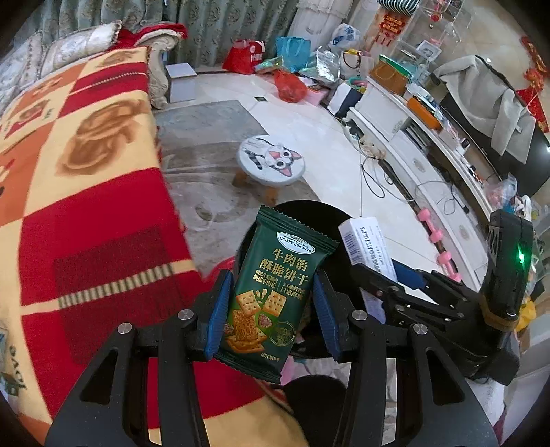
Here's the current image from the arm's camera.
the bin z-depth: 30.2 centimeters
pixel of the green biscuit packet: (275,292)
